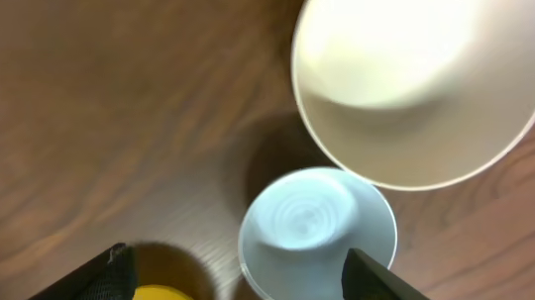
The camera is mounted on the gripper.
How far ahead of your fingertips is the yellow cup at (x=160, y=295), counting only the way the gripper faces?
Along the gripper's pointing direction, the yellow cup at (x=160, y=295) lies ahead of the fingertips by 0.131 m.
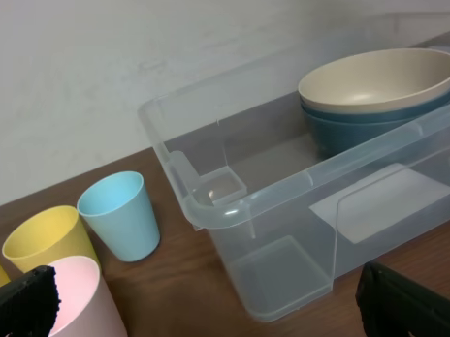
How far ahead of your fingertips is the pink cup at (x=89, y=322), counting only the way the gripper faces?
Along the gripper's pointing direction, the pink cup at (x=89, y=322) lies ahead of the fingertips by 0.078 m.
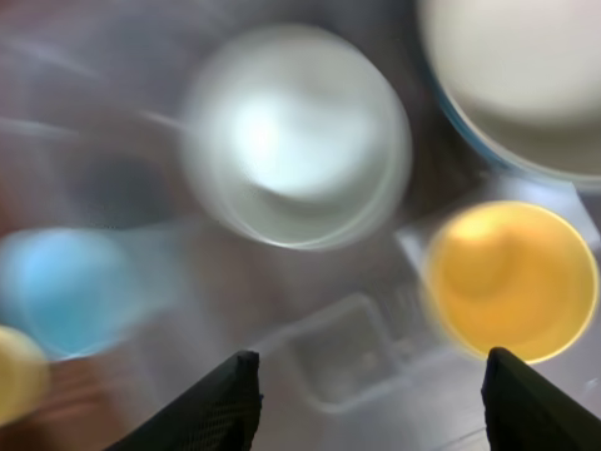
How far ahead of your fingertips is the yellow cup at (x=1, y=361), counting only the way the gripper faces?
Along the gripper's pointing direction, the yellow cup at (x=1, y=361) lies ahead of the fingertips by 0.119 m.
